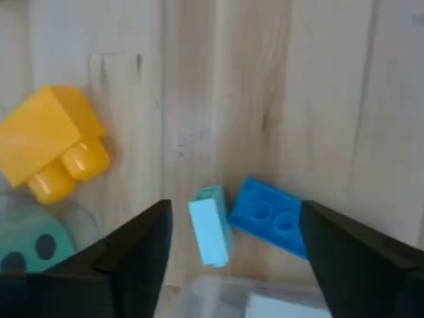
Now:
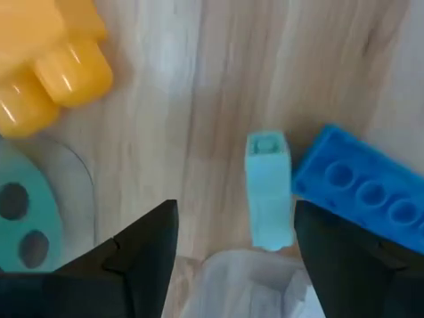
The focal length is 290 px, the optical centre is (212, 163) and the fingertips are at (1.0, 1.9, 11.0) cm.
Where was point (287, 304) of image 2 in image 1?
[244, 316]
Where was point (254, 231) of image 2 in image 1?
[203, 253]
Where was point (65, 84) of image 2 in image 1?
[79, 167]
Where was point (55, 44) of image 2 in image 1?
[73, 144]
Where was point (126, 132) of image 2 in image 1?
[120, 194]
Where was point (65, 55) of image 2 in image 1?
[79, 149]
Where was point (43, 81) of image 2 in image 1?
[66, 167]
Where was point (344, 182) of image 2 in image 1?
[264, 215]
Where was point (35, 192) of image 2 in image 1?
[59, 241]
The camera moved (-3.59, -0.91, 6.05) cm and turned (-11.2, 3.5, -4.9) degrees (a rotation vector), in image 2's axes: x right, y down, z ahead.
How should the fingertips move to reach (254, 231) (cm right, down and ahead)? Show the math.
In image 1: (203, 253)
Lens distortion: small
Corrected for the turn = (203, 253) rotated by (11.2, -3.5, 4.9) degrees = (181, 192)
Disparity in x = 181 - 254 = -73 px
Pixels from centre = 181 - 212 = -31 px
Depth = (focal length * move right - pixels from centre * move ahead) / disparity = (290 * (-3.59) - (-31) * 6.05) / (-73) = (-1041.1 - (-187.55)) / (-73) = -853.55 / (-73) = 11.7 cm
Right of the camera = (x - centre x) * depth / focal length = (254 - 212) * 11.7 / 290 = 1.7 cm
Down from the camera = (y - centre y) * depth / focal length = (231 - 163) * 11.7 / 290 = 2.7 cm
Offset = (right, down, depth) - fingertips = (1.7, 2.7, 11.7) - (1.0, 1.9, 11.0) = (0.7, 0.8, 0.7) cm
Is that point where the fingertips would close? maybe
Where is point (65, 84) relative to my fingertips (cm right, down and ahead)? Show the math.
In image 1: (79, 167)
Lens distortion: small, but the point shifts too little to triangulate reliably
Depth by eye ~ 10.8 cm
Right of the camera = (x - centre x) * depth / focal length = (65 - 212) * 10.8 / 290 = -5.5 cm
Down from the camera = (y - centre y) * depth / focal length = (84 - 163) * 10.8 / 290 = -2.9 cm
Offset = (right, down, depth) - fingertips = (-5.5, -2.9, 10.8) - (1.0, 1.9, 11.0) = (-6.5, -4.8, -0.2) cm
Is that point where the fingertips would close? no
